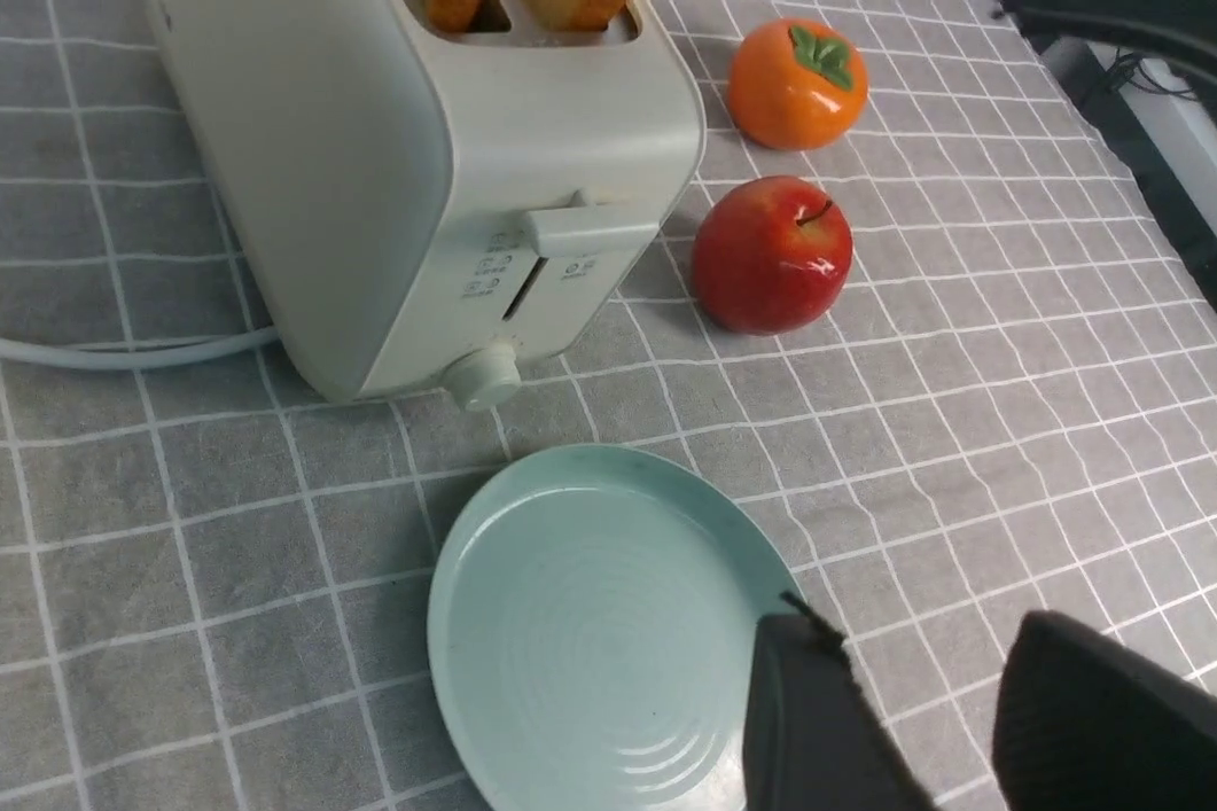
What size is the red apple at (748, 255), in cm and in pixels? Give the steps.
Actual size ≈ 7.9 cm
Edges: (692, 255), (851, 255)
Size in the image = 851 - 692 = 159 px
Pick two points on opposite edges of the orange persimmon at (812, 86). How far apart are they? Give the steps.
Actual size ≈ 8.3 cm
Edges: (731, 76), (866, 94)
Size in the image = sqrt((866 - 731)^2 + (94 - 76)^2) = 136 px
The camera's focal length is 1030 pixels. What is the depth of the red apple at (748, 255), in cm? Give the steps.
Distance from the camera = focal length * actual size / size in the image = 1030 * 7.9 / 159 = 51.2 cm
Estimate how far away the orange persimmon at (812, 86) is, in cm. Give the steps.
Distance from the camera = focal length * actual size / size in the image = 1030 * 8.3 / 136 = 62.9 cm
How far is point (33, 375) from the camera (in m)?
0.386
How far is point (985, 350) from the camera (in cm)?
65.5
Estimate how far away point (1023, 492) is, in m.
0.606
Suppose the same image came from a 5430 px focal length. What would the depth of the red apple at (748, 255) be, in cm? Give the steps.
Distance from the camera = focal length * actual size / size in the image = 5430 * 7.9 / 159 = 269.8 cm
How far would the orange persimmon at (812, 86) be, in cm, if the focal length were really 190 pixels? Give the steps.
Distance from the camera = focal length * actual size / size in the image = 190 * 8.3 / 136 = 11.6 cm
